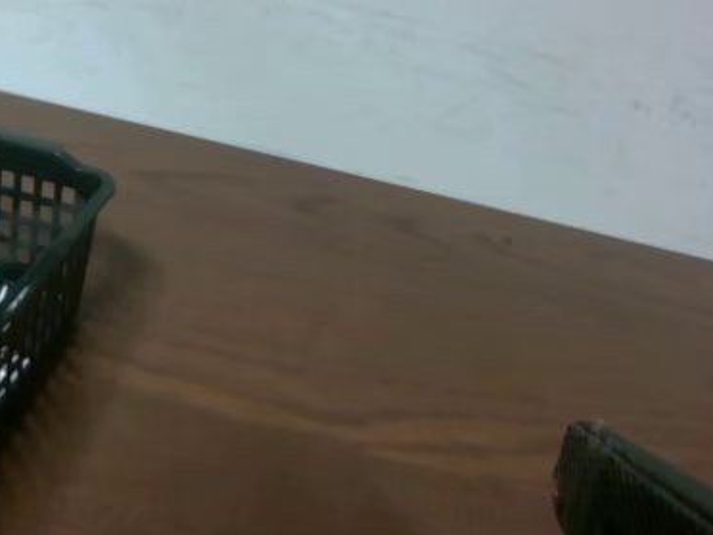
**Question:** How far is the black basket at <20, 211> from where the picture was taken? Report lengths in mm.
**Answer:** Looks like 325 millimetres.

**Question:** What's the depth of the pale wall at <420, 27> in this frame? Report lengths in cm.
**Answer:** Its depth is about 54 centimetres.

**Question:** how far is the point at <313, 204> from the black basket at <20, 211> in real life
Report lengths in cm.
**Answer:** I get 27 centimetres.

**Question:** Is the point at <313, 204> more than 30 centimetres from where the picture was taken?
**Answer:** yep

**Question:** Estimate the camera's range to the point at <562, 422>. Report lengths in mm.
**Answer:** Estimated at 397 millimetres.

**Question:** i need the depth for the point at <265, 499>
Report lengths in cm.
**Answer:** I'd estimate 29 centimetres.

